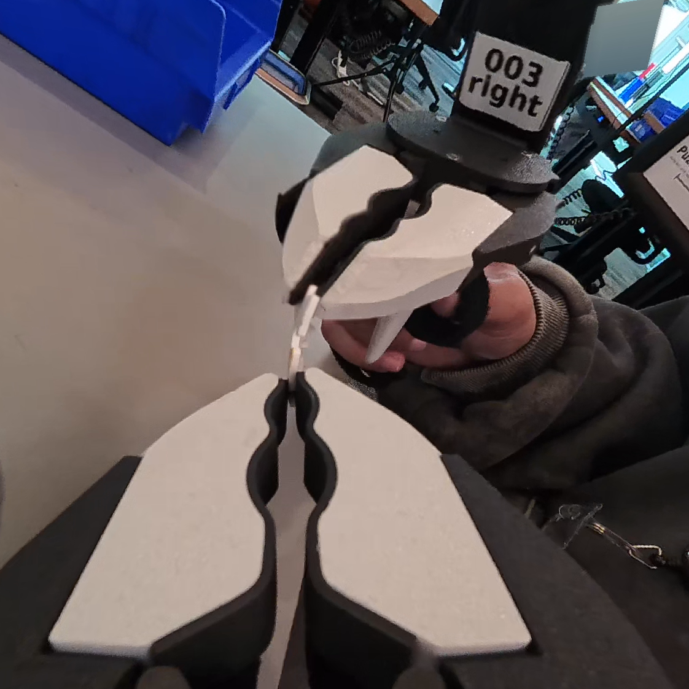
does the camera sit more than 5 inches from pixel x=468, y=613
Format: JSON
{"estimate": false}
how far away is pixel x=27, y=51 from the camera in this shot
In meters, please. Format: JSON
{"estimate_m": 0.359}
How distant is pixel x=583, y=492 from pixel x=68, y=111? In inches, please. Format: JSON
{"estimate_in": 16.6}
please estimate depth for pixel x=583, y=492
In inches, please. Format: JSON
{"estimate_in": 12.4}
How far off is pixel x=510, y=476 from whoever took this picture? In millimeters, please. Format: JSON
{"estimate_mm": 332}
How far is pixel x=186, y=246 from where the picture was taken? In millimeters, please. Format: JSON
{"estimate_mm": 330}
